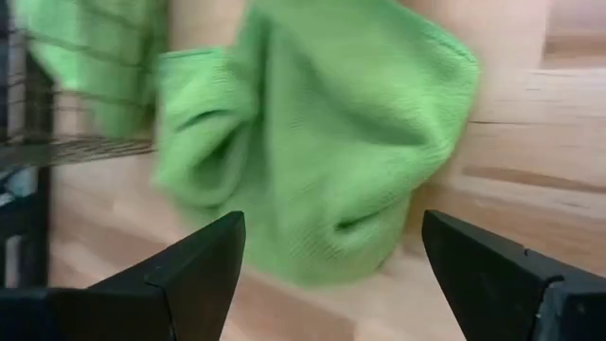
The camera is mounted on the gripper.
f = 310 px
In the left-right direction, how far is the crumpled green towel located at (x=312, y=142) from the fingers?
Close to 0.8 centimetres to the left.

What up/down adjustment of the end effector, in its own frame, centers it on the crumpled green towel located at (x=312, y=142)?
You need 2.0 centimetres up.

